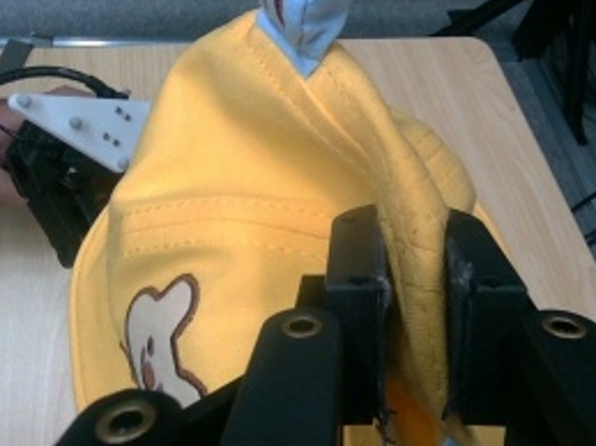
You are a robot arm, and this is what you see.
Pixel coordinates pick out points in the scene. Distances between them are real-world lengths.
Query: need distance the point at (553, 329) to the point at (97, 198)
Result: Around 35.1 cm.
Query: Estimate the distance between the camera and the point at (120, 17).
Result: Around 138.0 cm.
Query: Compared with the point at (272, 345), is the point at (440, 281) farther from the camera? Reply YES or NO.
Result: YES.
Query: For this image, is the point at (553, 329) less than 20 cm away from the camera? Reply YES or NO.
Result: YES.
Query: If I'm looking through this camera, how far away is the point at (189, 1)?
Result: Around 143.2 cm.
